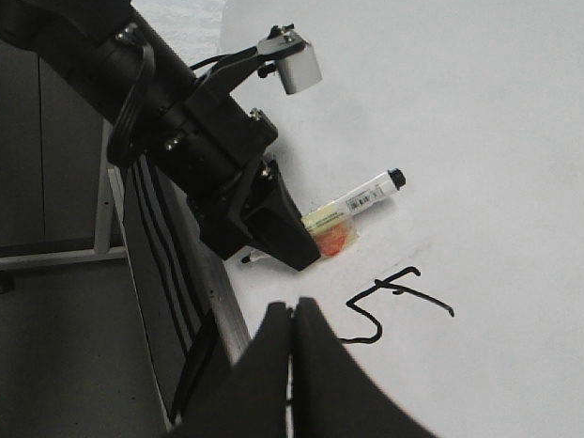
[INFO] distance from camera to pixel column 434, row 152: 13.2 in
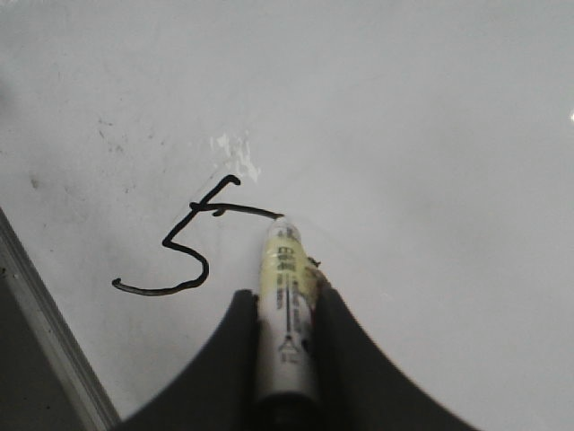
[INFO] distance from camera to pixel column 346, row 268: 7.8 in
